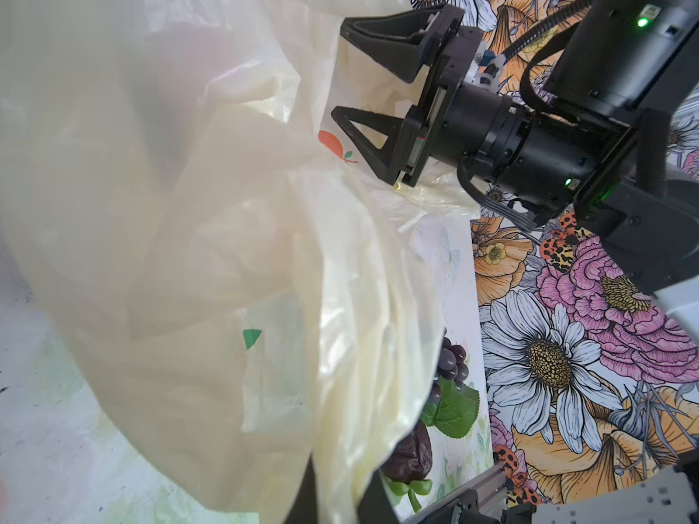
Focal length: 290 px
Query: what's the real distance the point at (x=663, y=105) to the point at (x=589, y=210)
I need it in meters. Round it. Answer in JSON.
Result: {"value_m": 0.06}
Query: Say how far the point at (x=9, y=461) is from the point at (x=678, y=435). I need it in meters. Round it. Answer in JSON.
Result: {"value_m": 0.92}
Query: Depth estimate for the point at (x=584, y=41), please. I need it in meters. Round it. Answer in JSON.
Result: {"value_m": 0.18}
